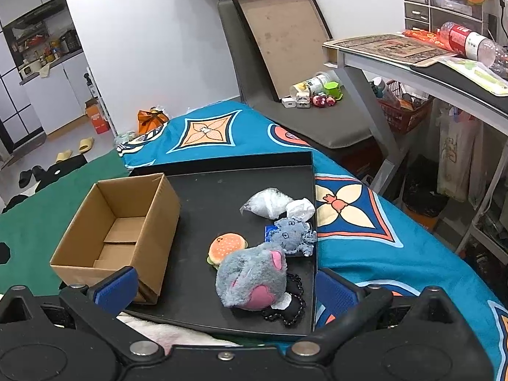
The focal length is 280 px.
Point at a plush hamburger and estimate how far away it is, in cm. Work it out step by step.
Location: (229, 243)
Opposite edges: (207, 260), (240, 236)
Apparent span = √((240 − 207)² + (260 − 236)²) = 41 px
True span ≈ 6.2 cm
Distance = focal length × true span ÷ apparent span = 280 × 6.2 ÷ 41 = 42.3 cm
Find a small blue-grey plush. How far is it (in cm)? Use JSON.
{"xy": [251, 281], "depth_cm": 30.9}
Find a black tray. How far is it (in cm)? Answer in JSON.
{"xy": [212, 189], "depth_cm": 55.1}
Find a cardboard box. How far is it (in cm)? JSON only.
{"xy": [124, 223], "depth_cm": 51.7}
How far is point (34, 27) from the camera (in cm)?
201.3
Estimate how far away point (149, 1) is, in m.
1.288
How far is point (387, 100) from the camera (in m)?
0.554
